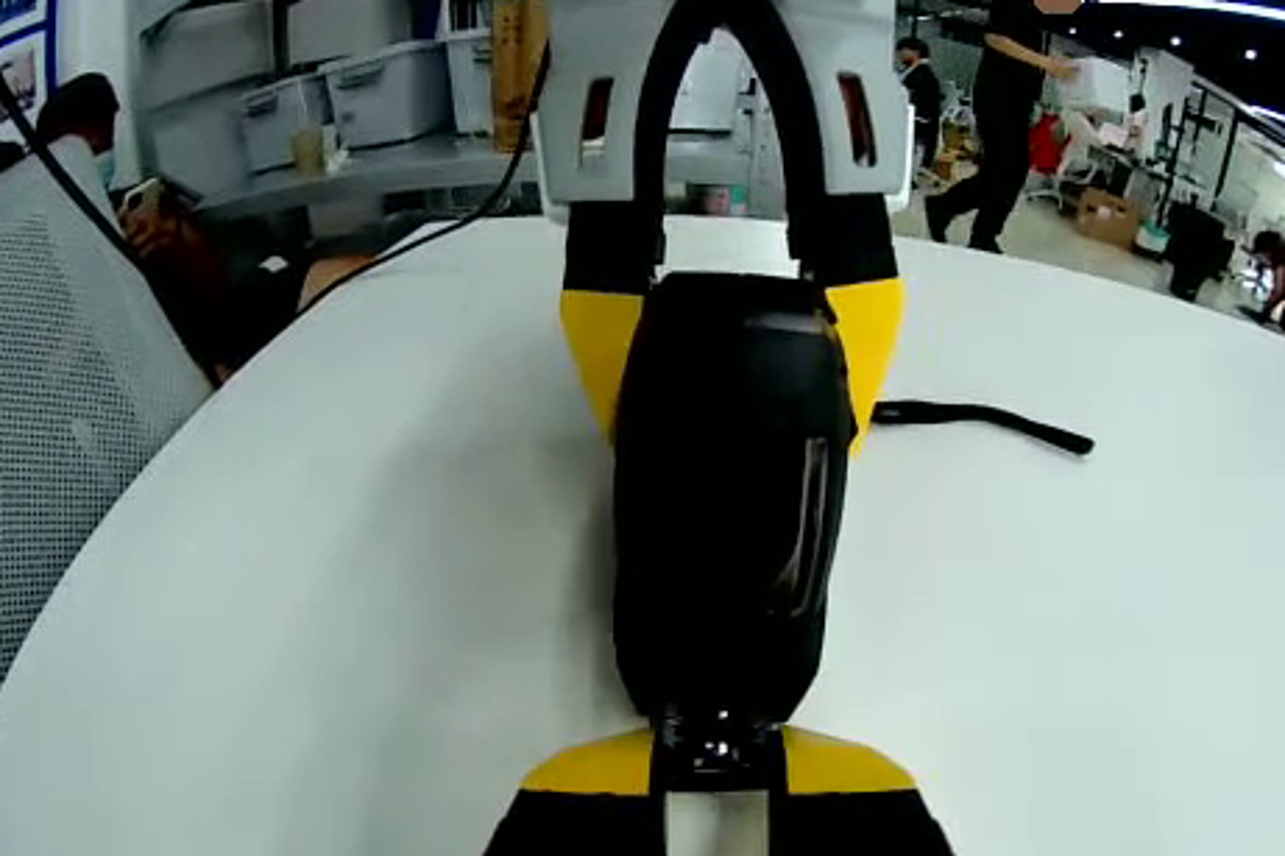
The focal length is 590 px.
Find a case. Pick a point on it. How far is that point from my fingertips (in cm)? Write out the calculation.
Where the fingertips would meet: pixel (742, 724), depth ≈ 12.5 cm
Case: pixel (723, 478), depth ≈ 10.1 cm
Ahead = object depth − fingertip depth = 10.1 − 12.5 = -2.4 cm
Right of the fingertips ≈ -0.4 cm
Down from the fingertips ≈ -5.8 cm
Distance = √(ahead² + right² + down²) = √((-2.4)² + (-0.4)² + (-5.8)²) = 6.3 cm
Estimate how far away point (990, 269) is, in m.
0.405
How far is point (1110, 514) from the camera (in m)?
0.196
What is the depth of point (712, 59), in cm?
88.2
